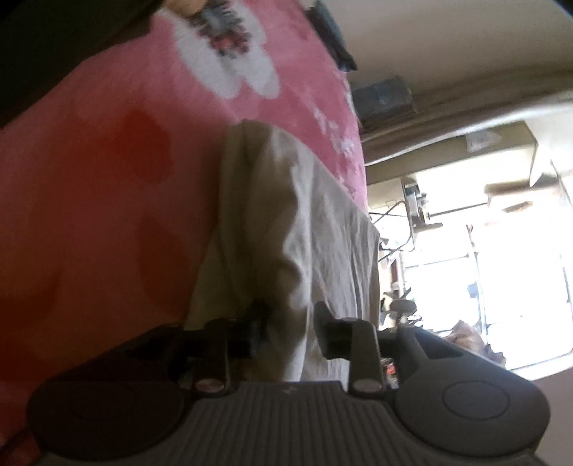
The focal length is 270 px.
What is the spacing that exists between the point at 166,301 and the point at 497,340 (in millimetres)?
3184

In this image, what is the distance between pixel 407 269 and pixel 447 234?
62.6 cm

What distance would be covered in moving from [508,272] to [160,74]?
3.22 metres

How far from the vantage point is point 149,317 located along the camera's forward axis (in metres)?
0.12

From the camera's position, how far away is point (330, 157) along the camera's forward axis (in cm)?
38.7

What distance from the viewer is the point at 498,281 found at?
86.91 inches

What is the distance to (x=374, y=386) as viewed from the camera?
0.198ft

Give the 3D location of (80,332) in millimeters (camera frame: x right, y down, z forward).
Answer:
(-91, 38, 88)

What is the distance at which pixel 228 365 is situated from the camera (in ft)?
0.24

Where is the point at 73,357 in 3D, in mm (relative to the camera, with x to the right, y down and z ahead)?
(-92, 48, 81)

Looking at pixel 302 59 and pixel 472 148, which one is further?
pixel 472 148

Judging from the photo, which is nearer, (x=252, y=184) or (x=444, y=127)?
(x=252, y=184)

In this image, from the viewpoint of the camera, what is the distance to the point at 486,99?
1156 mm

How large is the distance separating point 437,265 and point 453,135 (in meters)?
1.69

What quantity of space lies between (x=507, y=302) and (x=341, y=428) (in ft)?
10.45

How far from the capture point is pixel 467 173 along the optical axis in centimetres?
170.1

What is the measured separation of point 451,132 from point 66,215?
72.69 inches

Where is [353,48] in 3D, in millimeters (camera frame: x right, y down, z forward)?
(430, -1253, 1318)

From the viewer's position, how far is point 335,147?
0.42 meters

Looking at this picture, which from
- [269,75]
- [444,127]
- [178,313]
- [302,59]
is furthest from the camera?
[444,127]

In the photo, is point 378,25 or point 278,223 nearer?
point 278,223

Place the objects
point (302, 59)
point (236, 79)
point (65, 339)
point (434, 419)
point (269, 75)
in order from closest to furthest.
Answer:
point (434, 419), point (65, 339), point (236, 79), point (269, 75), point (302, 59)

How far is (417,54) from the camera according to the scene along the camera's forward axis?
1251 millimetres
